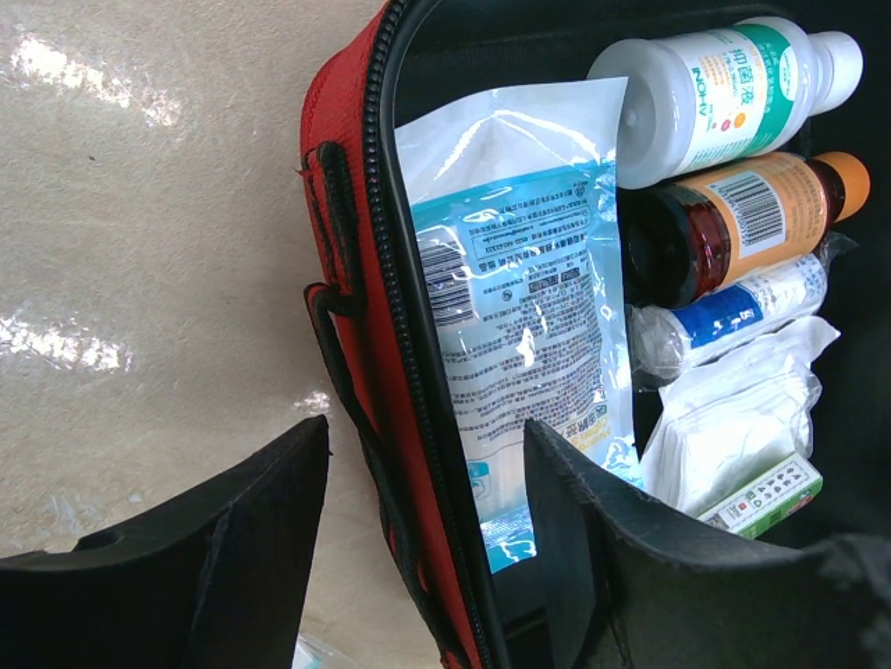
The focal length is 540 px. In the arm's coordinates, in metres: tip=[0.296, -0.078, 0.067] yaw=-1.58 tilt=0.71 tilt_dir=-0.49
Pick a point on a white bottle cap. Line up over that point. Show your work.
White bottle cap: at (840, 55)
Going straight down, the gripper lands at: (424, 428)
Error right in the picture ≈ 0.158 m
Error up in the picture ≈ 0.113 m
Picture right, in the arm's axes = (cos(yaw), sin(yaw)) = (cos(-1.58), sin(-1.58)) = (-0.009, -1.000)
Picture up, in the arm's axes = (-sin(yaw), cos(yaw)) = (1.000, -0.009)
Move = error right * picture right + error up * picture up = 0.158 * (-0.009, -1.000) + 0.113 * (1.000, -0.009) = (0.112, -0.159) m
New position = tip + move = (0.296, -0.078) + (0.112, -0.159) = (0.408, -0.237) m
Length of the move = sqrt(0.112^2 + (-0.159)^2) = 0.194 m
Lined up before moving (within 0.02 m)? 0.194 >= 0.02, so no
